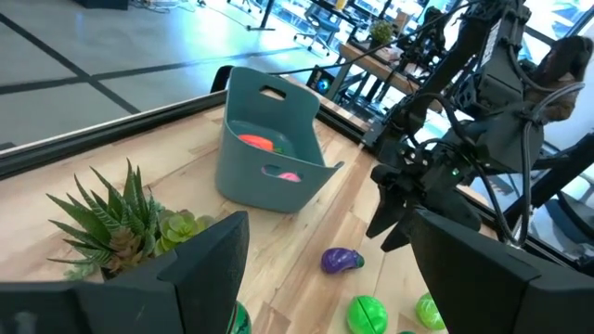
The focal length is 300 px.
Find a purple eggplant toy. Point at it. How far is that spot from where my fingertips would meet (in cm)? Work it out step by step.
Where the fingertips would meet: pixel (327, 222), depth ≈ 11.0 cm
Purple eggplant toy: pixel (342, 262), depth ≈ 42.7 cm
Ahead = object depth - fingertip depth = 42.7 - 11.0 = 31.7 cm
Right of the fingertips ≈ 5.1 cm
Down from the fingertips ≈ 11.1 cm
Total distance = √(ahead² + right² + down²) = √(31.7² + 5.1² + 11.1²) = 34.0 cm
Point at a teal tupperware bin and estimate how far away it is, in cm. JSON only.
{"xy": [264, 176], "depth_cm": 42.0}
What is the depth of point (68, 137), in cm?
40.6
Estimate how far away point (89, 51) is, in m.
2.26
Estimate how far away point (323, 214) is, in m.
0.53
